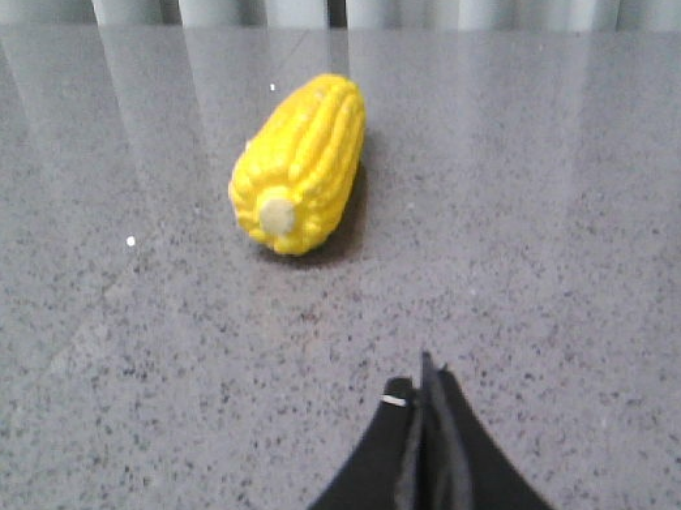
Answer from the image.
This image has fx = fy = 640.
**Question:** Would the corn remain out ahead of the end effector after it moves 30 cm forward?
1. Yes
2. No
**Answer:** 2

**Question:** lateral offset of the corn from the gripper fingers?
1. right by 5 cm
2. left by 5 cm
**Answer:** 2

